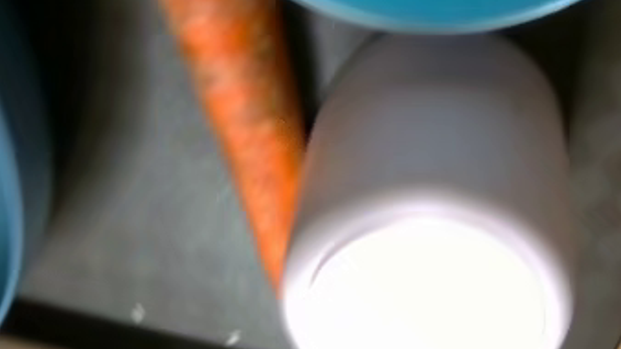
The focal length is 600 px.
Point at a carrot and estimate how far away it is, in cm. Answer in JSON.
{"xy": [219, 6], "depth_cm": 14.3}
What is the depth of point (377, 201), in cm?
10.5
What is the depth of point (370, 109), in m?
0.13
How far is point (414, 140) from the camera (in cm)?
11.5
